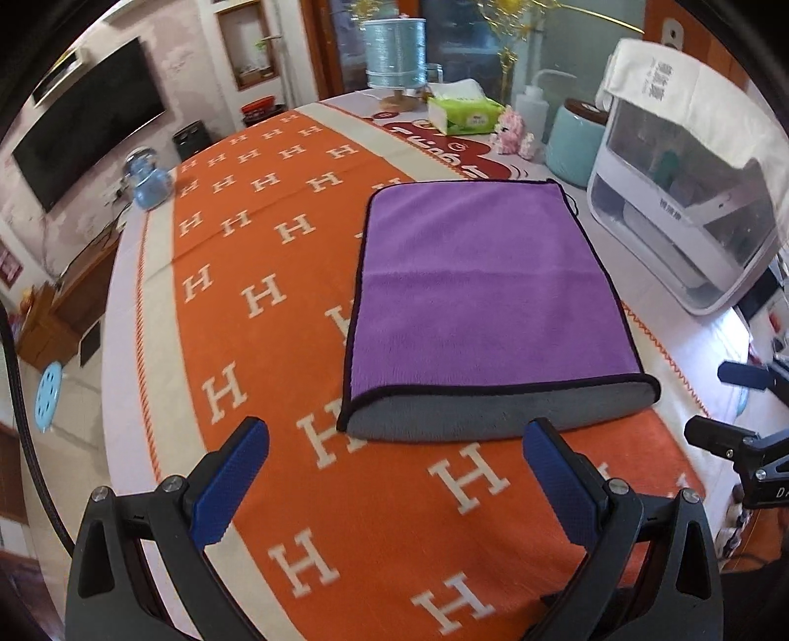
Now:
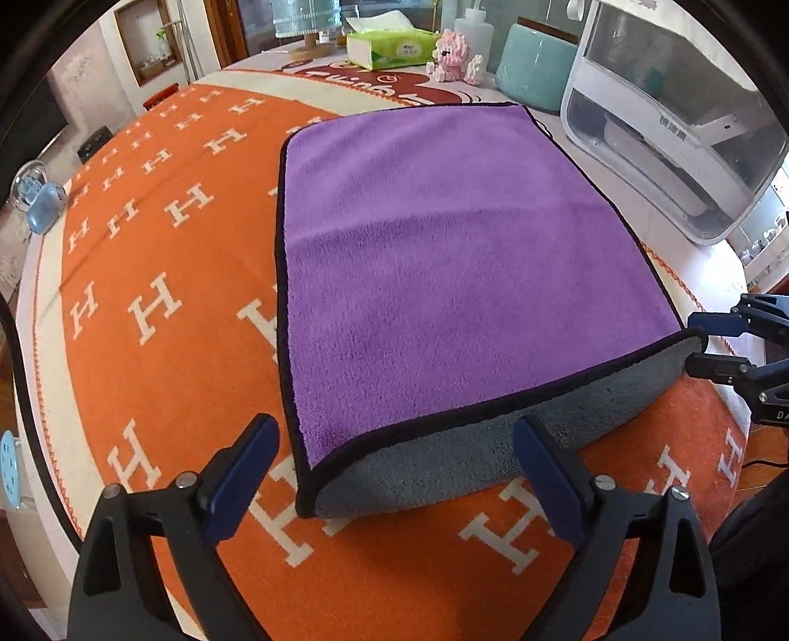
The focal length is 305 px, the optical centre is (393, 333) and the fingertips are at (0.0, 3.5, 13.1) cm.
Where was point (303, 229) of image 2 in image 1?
[375, 268]
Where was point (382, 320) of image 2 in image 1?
[413, 330]
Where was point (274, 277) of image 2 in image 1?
[353, 295]
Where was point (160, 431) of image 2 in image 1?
[254, 373]
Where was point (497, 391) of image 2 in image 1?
[470, 382]
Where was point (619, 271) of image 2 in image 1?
[591, 326]
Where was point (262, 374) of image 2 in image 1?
[334, 350]
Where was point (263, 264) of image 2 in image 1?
[346, 284]
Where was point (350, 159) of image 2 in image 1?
[415, 221]
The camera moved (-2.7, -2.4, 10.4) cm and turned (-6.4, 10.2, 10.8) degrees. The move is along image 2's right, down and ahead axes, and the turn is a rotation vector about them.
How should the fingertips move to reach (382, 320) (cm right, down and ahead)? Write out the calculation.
Same point in image 1: (413, 330)
Lens distortion: small
With the camera's turn undone = (413, 330) rotated by (6.4, -10.2, -10.8) degrees = (355, 297)
Disparity in x = 355 - 382 = -27 px
Pixels from centre = 355 - 393 = -38 px
Depth = (focal length * move right - pixels from centre * move ahead) / disparity = (305 * (-2.7) - (-38) * 10.4) / (-27) = (-823.5 - (-395.2)) / (-27) = -428.3 / (-27) = 15.9 cm
Right of the camera = (x - centre x) * depth / focal length = (382 - 393) * 15.9 / 305 = -0.6 cm
Down from the camera = (y - centre y) * depth / focal length = (320 - 333) * 15.9 / 305 = -0.7 cm
Offset = (right, down, depth) - fingertips = (-0.6, -0.7, 15.9) - (0.0, 3.5, 13.1) = (-0.6, -4.2, 2.8) cm
Between the fingers? no
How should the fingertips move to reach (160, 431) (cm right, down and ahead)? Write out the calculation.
Same point in image 1: (254, 373)
Lens distortion: too large to triangulate
Estimated depth: about 13.8 cm
Right of the camera: about -14.2 cm
Down from the camera: about 6.0 cm
Offset = (right, down, depth) - fingertips = (-14.2, 6.0, 13.8) - (0.0, 3.5, 13.1) = (-14.2, 2.5, 0.7) cm
Between the fingers? no
